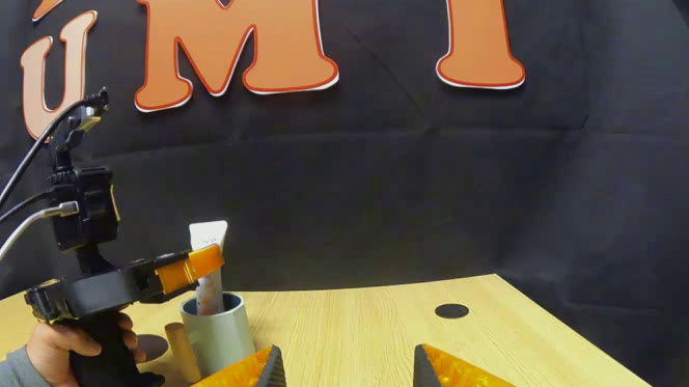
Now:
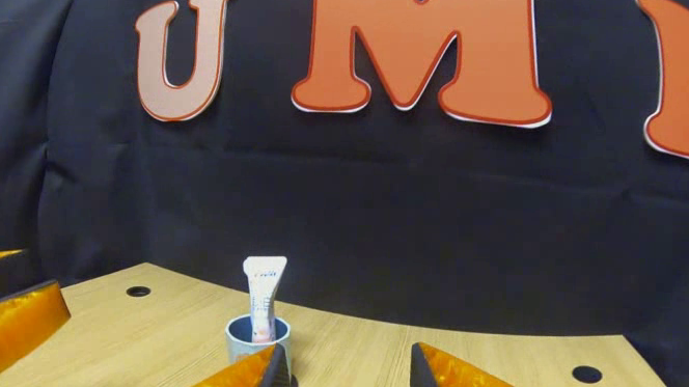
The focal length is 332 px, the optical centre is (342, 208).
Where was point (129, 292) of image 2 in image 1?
hidden
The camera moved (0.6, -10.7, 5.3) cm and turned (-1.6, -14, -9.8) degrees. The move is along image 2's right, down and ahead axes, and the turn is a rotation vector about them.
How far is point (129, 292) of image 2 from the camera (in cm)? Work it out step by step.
In image 1: hidden, so can't triangulate
Depth ~ 62.6 cm
